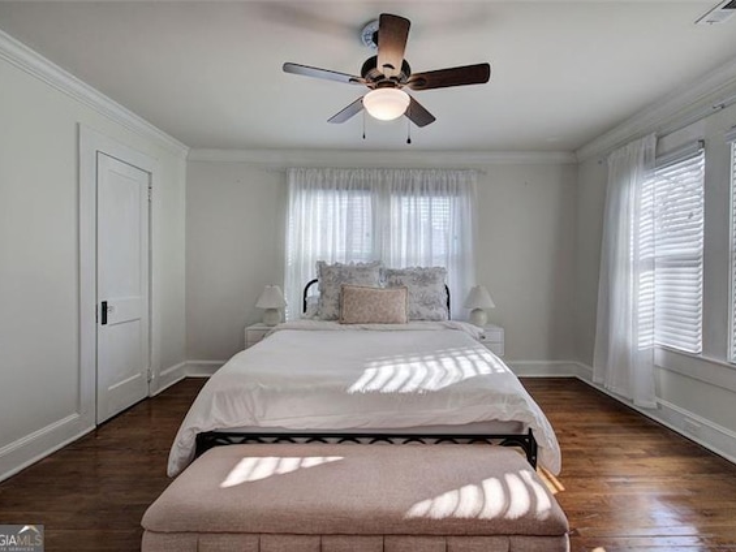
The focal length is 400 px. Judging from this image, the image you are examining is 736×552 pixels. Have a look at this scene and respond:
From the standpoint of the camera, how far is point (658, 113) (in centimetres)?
314

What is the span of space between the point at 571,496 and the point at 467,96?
2.71 metres

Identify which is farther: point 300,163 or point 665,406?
point 300,163

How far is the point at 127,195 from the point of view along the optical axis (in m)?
3.49

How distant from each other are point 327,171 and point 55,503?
3.48m

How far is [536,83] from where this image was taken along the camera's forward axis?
275 centimetres

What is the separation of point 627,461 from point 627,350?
3.84ft

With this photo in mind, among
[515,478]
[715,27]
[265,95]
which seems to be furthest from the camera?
[265,95]

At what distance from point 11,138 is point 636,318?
4572mm

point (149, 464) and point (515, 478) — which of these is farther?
point (149, 464)

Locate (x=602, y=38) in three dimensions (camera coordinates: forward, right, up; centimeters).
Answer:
(220, 131, 133)

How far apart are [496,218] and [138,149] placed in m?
3.68

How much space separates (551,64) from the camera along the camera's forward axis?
8.15ft

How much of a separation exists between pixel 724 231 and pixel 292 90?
312 cm

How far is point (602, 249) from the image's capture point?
12.3 ft

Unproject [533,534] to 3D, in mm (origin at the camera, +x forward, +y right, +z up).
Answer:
(1364, 573, -894)

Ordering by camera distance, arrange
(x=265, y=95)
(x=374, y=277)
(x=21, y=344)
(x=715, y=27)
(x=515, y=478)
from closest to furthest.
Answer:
(x=515, y=478)
(x=715, y=27)
(x=21, y=344)
(x=265, y=95)
(x=374, y=277)

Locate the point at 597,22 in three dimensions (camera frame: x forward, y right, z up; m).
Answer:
(2.06, 1.20, 1.33)

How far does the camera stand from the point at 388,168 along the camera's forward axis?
4460 millimetres

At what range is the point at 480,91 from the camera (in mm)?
2903

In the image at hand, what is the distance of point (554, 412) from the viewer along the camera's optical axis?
336 cm

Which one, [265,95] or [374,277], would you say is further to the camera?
[374,277]

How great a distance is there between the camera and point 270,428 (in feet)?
6.52
